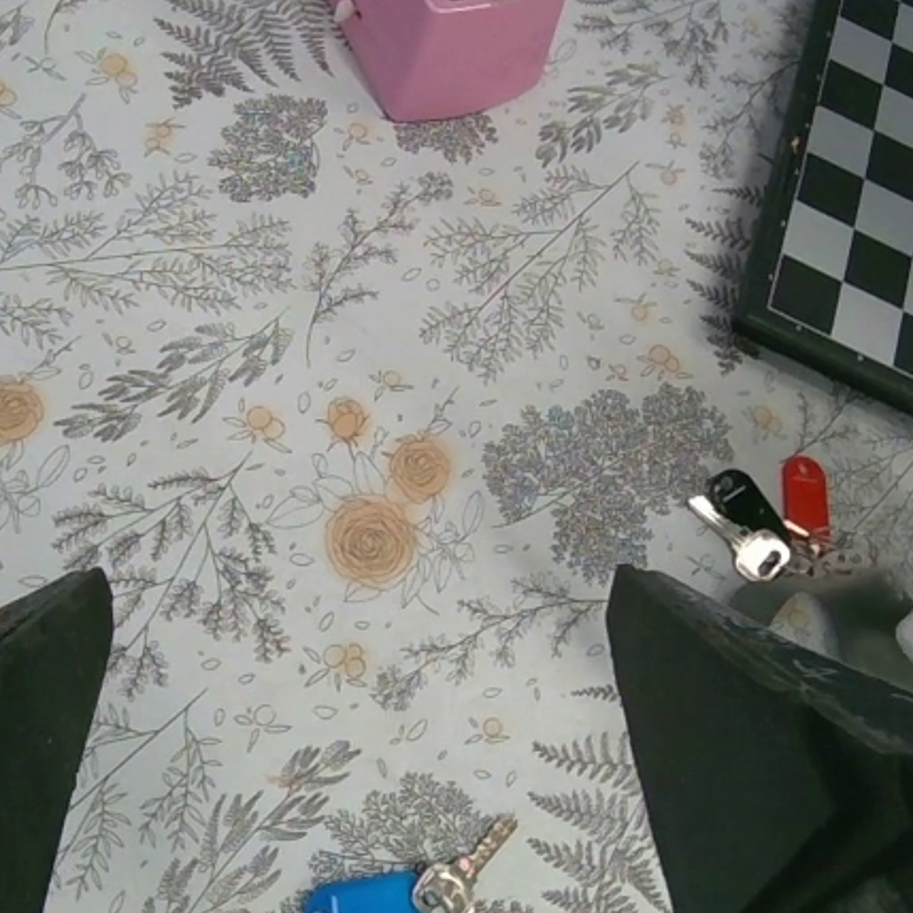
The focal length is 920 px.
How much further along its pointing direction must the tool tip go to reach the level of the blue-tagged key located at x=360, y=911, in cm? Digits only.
1.3
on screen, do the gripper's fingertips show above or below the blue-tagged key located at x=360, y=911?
above
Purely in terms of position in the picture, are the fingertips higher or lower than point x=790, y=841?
higher
